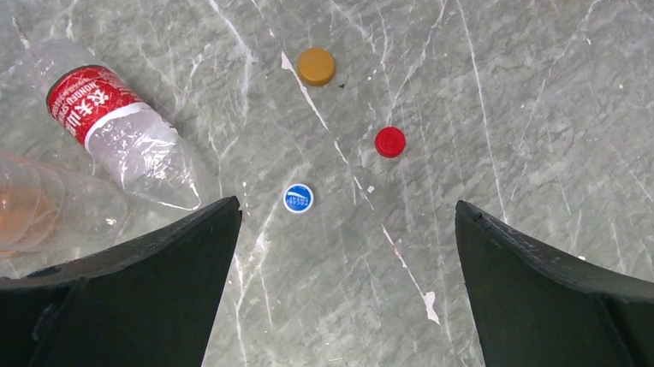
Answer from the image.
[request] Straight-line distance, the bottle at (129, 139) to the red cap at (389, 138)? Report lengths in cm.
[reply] ~23.9 centimeters
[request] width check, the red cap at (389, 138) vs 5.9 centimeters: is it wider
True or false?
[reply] False.
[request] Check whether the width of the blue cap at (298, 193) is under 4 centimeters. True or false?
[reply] True.
